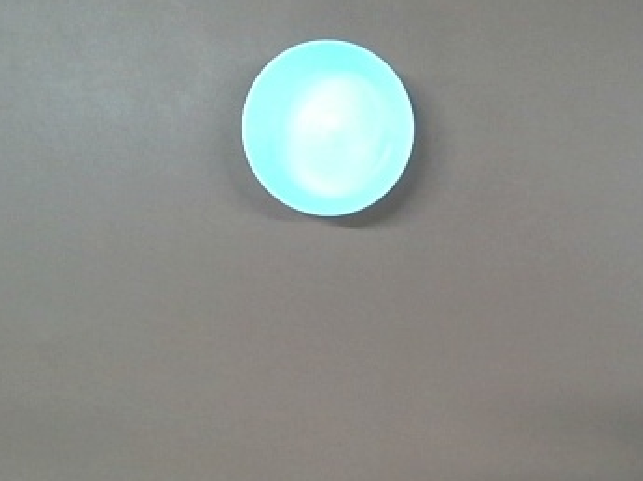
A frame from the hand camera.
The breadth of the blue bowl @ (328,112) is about 120 mm.
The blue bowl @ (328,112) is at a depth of 535 mm.
